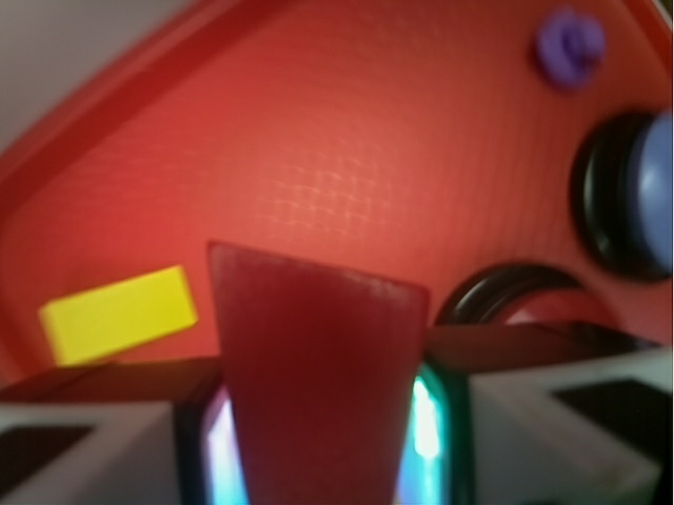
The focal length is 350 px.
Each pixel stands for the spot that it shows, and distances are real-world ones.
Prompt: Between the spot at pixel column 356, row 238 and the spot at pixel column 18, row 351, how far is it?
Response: 16.9 cm

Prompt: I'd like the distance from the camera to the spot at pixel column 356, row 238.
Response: 15.5 cm

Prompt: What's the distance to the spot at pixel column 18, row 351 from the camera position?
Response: 15.3 cm

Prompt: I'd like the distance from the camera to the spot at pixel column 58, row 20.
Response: 14.2 cm

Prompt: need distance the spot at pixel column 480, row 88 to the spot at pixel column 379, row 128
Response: 5.0 cm

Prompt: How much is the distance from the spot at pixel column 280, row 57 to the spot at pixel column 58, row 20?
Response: 10.5 cm

